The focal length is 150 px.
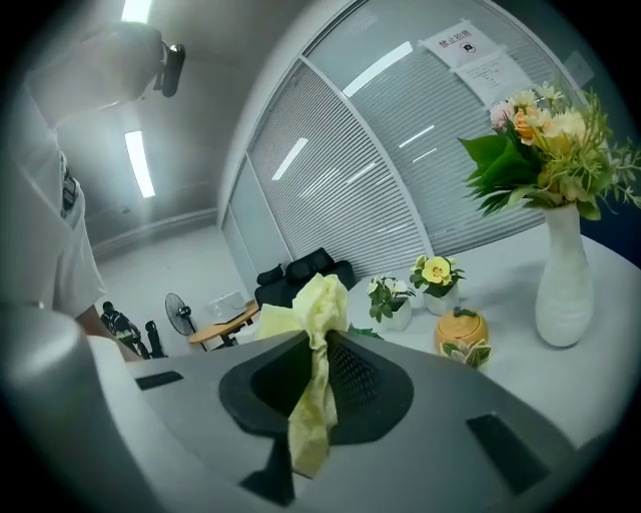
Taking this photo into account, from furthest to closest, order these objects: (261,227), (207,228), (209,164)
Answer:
(207,228) → (209,164) → (261,227)

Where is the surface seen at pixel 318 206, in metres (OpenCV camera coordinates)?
(0.004, -0.343, 1.046)

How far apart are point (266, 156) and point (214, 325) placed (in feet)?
6.381

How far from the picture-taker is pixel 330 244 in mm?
1088

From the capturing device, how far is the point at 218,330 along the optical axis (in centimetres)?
123.6

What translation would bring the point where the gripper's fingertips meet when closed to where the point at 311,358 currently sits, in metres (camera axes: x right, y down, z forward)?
(0.002, 0.023, -0.008)

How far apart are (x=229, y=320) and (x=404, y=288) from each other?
1635 mm

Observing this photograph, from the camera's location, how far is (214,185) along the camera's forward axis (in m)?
2.533

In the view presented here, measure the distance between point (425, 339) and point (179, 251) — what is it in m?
3.899

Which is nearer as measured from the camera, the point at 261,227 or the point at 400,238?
the point at 400,238

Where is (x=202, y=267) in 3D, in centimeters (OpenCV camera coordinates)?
(-244.1, 25.2, 274.3)

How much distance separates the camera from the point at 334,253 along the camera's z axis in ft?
3.575

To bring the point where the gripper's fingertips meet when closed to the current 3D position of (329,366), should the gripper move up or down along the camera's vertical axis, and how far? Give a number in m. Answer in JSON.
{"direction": "down", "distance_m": 0.030}

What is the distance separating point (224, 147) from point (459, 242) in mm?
2953

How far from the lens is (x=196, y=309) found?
2.445 m

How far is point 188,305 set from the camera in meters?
2.377

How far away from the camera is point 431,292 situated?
297 millimetres

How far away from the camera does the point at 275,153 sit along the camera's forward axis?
1171 millimetres

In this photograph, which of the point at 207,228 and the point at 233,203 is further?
the point at 207,228

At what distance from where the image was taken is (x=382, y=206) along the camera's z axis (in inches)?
29.72

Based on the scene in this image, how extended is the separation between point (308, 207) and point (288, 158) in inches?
17.76

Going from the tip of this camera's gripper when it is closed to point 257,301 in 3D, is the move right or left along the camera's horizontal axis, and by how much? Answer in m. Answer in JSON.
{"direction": "left", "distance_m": 0.645}

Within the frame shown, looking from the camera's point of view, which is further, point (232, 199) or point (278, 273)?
point (232, 199)

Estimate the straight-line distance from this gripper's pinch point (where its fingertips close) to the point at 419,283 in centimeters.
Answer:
32.3

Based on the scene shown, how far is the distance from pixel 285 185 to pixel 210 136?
5.714 ft

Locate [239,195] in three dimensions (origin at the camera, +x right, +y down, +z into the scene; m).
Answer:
(-1.110, -0.839, 1.923)

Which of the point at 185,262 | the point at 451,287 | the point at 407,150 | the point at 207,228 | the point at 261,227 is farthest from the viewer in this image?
the point at 207,228
